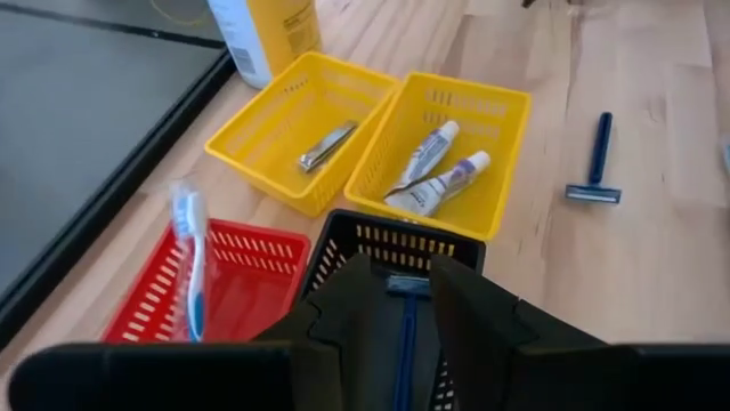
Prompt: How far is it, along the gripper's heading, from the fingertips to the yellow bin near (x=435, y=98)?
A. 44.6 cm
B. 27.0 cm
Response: B. 27.0 cm

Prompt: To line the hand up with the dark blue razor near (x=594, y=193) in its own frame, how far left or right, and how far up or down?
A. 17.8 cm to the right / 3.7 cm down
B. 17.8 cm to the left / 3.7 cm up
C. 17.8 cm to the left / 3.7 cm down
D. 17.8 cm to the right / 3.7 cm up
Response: A. 17.8 cm to the right / 3.7 cm down

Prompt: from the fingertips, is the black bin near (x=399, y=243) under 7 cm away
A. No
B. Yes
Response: A. No

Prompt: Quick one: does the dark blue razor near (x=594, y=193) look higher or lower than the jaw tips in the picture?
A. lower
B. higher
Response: B. higher

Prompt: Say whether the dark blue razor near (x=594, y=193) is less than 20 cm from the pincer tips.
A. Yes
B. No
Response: B. No

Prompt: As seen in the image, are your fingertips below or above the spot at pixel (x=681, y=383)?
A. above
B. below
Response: A. above

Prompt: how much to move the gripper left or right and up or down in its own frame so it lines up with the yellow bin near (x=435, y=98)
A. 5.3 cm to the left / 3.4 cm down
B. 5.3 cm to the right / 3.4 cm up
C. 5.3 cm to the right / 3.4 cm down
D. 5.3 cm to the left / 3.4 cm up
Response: B. 5.3 cm to the right / 3.4 cm up

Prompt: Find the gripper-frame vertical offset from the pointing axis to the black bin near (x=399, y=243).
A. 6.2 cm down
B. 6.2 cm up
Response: A. 6.2 cm down

